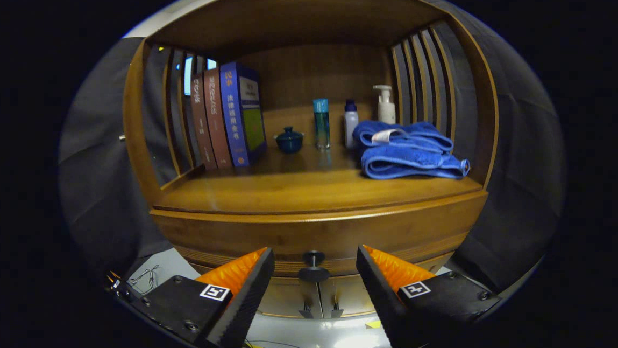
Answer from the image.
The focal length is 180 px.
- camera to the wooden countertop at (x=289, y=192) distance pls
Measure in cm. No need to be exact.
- approximately 24 centimetres
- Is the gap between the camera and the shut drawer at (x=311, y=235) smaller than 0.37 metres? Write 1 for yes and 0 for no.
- 1
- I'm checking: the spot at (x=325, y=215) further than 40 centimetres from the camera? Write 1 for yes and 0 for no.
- 0
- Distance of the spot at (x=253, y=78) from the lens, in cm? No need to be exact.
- approximately 41 centimetres
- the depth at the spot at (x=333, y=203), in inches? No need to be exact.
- approximately 8 inches
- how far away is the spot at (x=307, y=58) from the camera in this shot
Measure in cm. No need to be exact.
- approximately 42 centimetres
